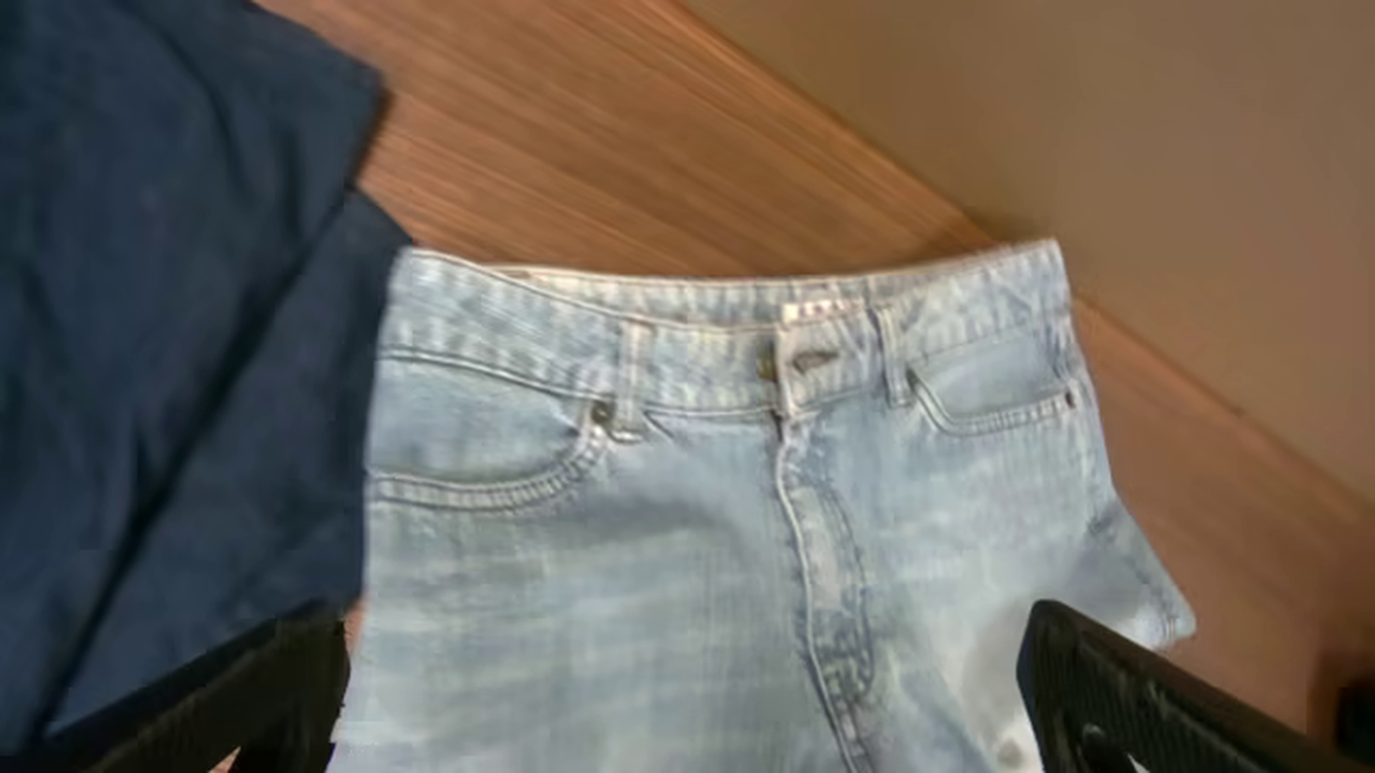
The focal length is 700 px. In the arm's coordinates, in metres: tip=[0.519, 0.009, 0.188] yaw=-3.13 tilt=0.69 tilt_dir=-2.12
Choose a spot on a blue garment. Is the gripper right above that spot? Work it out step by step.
Blue garment: at (198, 248)
Going straight down, the gripper lands at: (484, 524)
Offset right in the picture ≈ -0.098 m
Offset up in the picture ≈ 0.094 m
Picture right, in the arm's axes = (cos(yaw), sin(yaw)) = (cos(-3.13), sin(-3.13)) = (-1.000, -0.012)
Picture up, in the arm's axes = (-sin(yaw), cos(yaw)) = (0.012, -1.000)
Move = offset right · picture right + offset up · picture up = -0.098 · (-1.000, -0.012) + 0.094 · (0.012, -1.000) = (0.099, -0.093) m
Target = tip + move = (0.519, 0.009) + (0.099, -0.093) = (0.618, -0.084) m
Length of the move = √(0.099² + (-0.093)²) = 0.136 m
Lined up (within 0.02 m)? 0.136 ≥ 0.02, so no
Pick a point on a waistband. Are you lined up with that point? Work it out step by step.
Waistband: at (675, 344)
Going straight down, the gripper lands at: (484, 524)
Offset right in the picture ≈ 0.077 m
Offset up in the picture ≈ 0.077 m
Picture right, in the arm's axes = (cos(yaw), sin(yaw)) = (cos(-3.13), sin(-3.13)) = (-1.000, -0.012)
Picture up, in the arm's axes = (-sin(yaw), cos(yaw)) = (0.012, -1.000)
Move = offset right · picture right + offset up · picture up = 0.077 · (-1.000, -0.012) + 0.077 · (0.012, -1.000) = (-0.076, -0.078) m
Target = tip + move = (0.519, 0.009) + (-0.076, -0.078) = (0.443, -0.069) m
Length of the move = √((-0.076)² + (-0.078)²) = 0.109 m
Lined up (within 0.02 m)? 0.109 ≥ 0.02, so no
